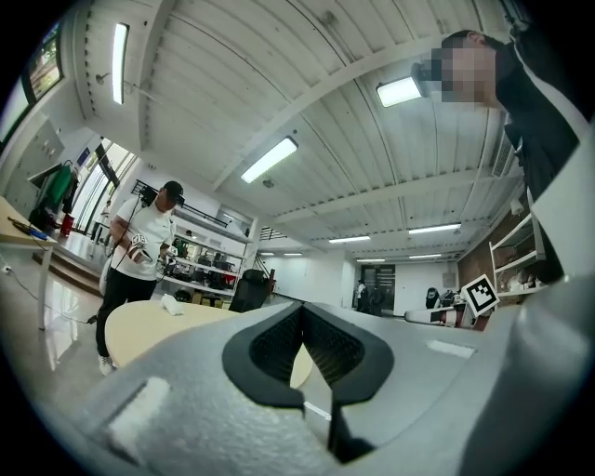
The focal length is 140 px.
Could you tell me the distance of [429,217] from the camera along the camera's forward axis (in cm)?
262.0

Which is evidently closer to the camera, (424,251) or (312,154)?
(312,154)

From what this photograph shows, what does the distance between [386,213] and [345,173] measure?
1592mm

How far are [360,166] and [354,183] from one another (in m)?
0.397

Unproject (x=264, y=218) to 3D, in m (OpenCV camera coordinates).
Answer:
(-0.992, -0.389, 3.902)

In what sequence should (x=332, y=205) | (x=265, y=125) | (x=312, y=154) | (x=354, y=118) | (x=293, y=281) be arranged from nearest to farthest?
(x=354, y=118) < (x=265, y=125) < (x=312, y=154) < (x=332, y=205) < (x=293, y=281)

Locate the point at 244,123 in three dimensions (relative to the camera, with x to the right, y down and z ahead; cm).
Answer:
(-72.5, -146.2, 151.7)

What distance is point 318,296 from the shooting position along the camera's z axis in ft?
16.868

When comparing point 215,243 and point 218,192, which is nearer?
point 218,192

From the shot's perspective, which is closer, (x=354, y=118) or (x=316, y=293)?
(x=354, y=118)

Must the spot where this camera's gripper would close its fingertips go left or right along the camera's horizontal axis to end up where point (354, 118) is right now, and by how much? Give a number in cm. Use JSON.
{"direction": "right", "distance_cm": 63.6}

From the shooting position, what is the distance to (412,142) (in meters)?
1.334

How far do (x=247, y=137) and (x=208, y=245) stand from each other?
2051 millimetres

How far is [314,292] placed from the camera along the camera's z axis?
5263 mm

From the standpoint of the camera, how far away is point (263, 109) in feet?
4.351

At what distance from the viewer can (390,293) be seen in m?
4.878

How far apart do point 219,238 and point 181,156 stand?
5.934 meters

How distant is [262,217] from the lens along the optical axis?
12.640ft

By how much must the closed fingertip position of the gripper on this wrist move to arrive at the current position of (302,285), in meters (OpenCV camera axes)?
(0.130, 2.190, 5.531)

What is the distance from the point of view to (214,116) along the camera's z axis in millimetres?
1401

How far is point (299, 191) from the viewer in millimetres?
2825

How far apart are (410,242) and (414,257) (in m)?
0.822

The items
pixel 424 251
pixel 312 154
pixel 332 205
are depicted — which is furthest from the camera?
pixel 424 251

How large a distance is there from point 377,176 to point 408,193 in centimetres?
59.3

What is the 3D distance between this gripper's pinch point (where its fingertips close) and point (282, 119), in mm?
1799

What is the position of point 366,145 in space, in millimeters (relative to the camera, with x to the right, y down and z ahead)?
(905, -1172, 1596)

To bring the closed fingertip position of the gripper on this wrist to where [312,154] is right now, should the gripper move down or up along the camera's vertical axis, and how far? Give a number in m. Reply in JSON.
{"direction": "up", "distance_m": 1.219}
